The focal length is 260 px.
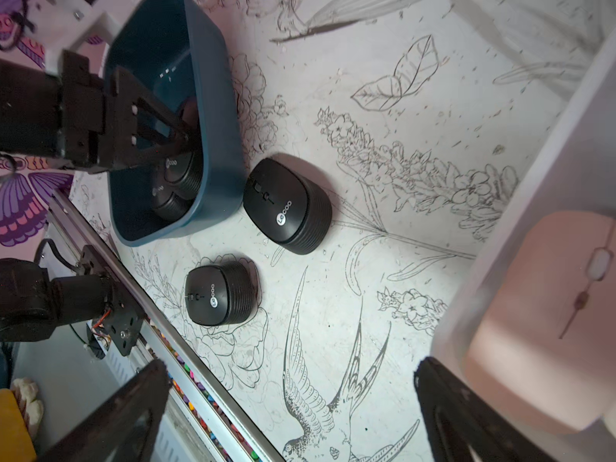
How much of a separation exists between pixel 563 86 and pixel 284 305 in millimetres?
239

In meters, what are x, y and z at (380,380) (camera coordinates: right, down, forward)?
(0.054, 0.105, 0.202)

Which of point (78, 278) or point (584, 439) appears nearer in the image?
point (584, 439)

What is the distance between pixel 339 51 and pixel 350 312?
209 millimetres

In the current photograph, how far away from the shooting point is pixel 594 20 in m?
0.157

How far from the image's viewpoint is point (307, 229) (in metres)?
0.207

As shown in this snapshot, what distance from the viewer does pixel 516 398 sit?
147 mm

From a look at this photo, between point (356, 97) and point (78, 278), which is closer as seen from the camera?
point (356, 97)

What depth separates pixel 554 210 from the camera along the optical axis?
15.4 cm

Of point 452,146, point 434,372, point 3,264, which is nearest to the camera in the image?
point 434,372

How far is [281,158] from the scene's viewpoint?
0.253 m

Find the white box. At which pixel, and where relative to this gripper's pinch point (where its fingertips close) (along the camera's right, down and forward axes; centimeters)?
(552, 140), offset (10.3, -8.3, 1.4)

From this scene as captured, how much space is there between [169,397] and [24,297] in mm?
202

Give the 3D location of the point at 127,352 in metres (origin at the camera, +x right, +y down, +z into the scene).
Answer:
(-0.254, 0.158, 0.350)

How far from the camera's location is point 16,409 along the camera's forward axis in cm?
49.2

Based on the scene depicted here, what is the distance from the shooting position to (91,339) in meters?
0.405

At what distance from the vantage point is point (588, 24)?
0.518ft

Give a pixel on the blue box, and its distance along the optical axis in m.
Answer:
[226,131], 0.242 m

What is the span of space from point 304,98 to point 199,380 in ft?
1.005
